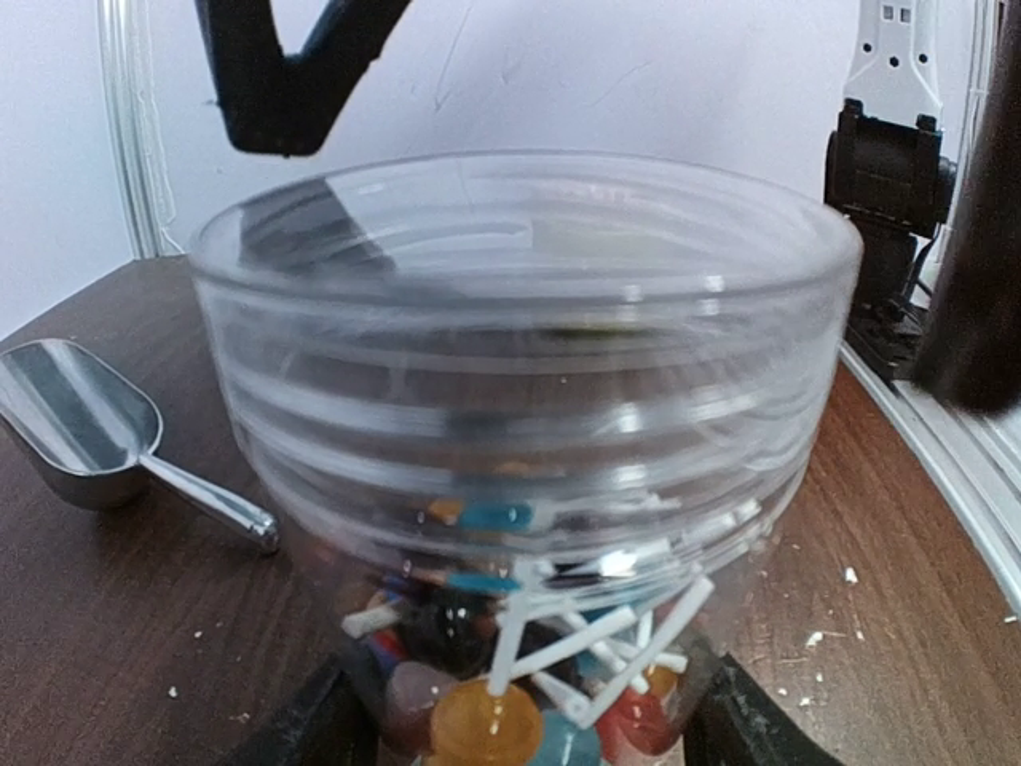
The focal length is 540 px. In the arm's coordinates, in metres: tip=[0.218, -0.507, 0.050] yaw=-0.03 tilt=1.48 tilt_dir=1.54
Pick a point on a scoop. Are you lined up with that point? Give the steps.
Scoop: at (86, 426)
Spot straight below the gripper: (533, 753)
Offset right in the picture: about -0.195 m
Offset up in the picture: about 0.096 m
Picture right, in the arm's axes = (cos(yaw), sin(yaw)) = (cos(-0.03), sin(-0.03)) = (1.000, -0.030)
Picture up, in the arm's axes = (-sin(yaw), cos(yaw)) = (0.030, 1.000)
Move = offset right * picture right + offset up * picture up = -0.195 * (1.000, -0.030) + 0.096 * (0.030, 1.000) = (-0.192, 0.102) m
Target = tip + move = (0.218, -0.507) + (-0.192, 0.102) = (0.026, -0.405) m
Distance to move = sqrt((-0.192)^2 + 0.102^2) = 0.217 m
Lined up (within 0.02 m)? 0.217 >= 0.02, so no
